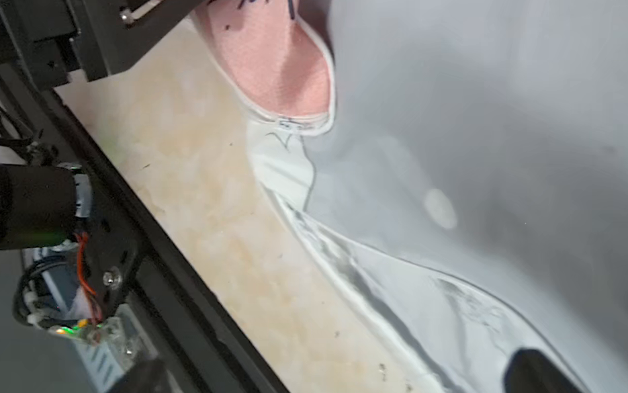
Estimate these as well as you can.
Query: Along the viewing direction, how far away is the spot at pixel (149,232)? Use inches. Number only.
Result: 14.4
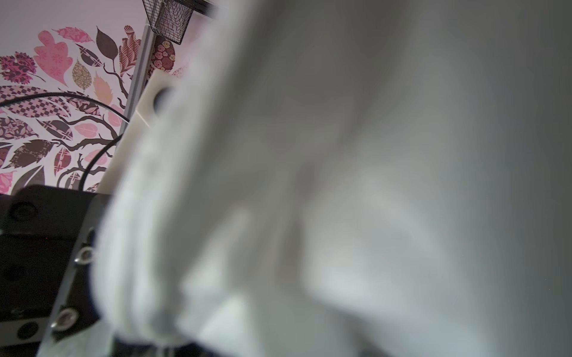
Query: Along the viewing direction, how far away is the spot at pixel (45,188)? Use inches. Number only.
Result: 3.5
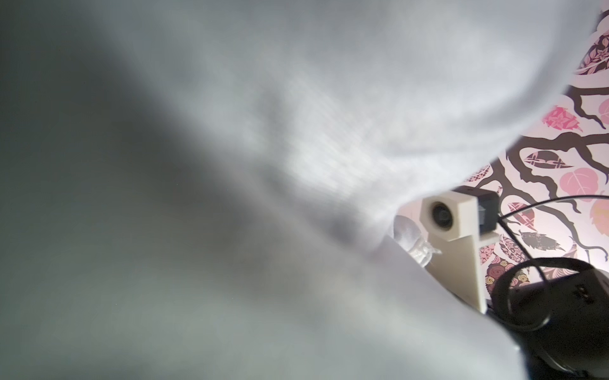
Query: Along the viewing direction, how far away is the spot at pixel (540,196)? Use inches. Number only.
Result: 18.3
